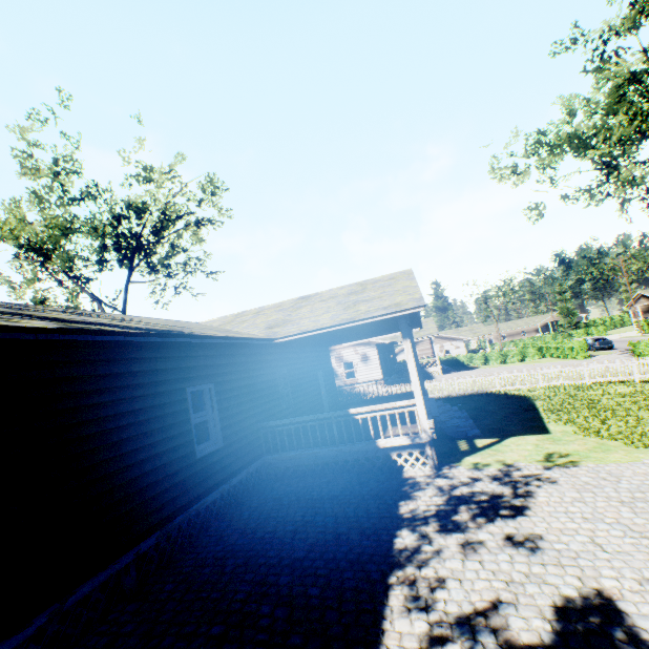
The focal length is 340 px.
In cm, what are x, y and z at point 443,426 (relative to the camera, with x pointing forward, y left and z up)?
(1167, -416, -360)

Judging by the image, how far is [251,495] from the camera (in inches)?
352

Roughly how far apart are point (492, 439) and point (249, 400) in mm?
7969

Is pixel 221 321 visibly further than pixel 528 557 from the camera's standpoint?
Yes

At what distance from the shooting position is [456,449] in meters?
10.3

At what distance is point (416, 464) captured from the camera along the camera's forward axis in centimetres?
944

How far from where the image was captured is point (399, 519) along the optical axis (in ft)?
21.4

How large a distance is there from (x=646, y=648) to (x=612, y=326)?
9613cm

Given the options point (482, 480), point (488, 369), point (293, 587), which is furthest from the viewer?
point (488, 369)

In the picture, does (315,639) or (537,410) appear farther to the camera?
(537,410)

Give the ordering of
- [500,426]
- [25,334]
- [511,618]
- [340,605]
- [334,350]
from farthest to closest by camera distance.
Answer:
[334,350] → [500,426] → [340,605] → [511,618] → [25,334]

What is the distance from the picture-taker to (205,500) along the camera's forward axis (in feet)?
23.9

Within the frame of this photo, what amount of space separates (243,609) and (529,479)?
663cm

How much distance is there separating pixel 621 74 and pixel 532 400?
46.3ft

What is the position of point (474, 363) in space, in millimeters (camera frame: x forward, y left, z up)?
(46987, -20971, -5639)

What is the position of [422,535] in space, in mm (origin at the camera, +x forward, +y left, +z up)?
(5877, -1733, -3735)

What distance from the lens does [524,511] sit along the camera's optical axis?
20.6 feet

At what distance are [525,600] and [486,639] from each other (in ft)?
2.86

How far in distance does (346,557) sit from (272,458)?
4.88 meters

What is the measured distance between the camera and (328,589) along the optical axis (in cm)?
476

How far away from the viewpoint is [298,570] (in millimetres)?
5260

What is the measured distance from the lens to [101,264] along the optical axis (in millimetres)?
27110

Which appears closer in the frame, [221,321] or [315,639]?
[315,639]
